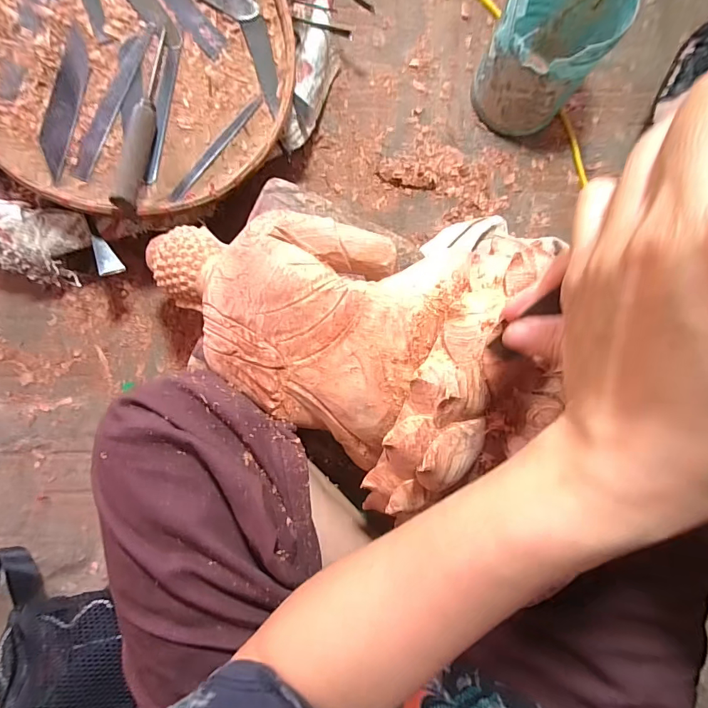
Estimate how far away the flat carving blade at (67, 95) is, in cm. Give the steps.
Opposite edges: (76, 25), (56, 185)
Real size: about 14.4 cm
Size in pixels = sqrt((76 - 56)^2 + (185 - 25)^2) = 161 px
Focal length: about 410 px
Depth = focal length * real size / size in pixels = 410 * 14.4 / 161 = 36.7 cm
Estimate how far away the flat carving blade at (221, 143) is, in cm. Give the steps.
Opposite edges: (261, 97), (171, 202)
Real size: about 12.8 cm
Size in pixels = sqrt((261 - 171)^2 + (202 - 97)^2) = 138 px
Depth = focal length * real size / size in pixels = 410 * 12.8 / 138 = 38.0 cm
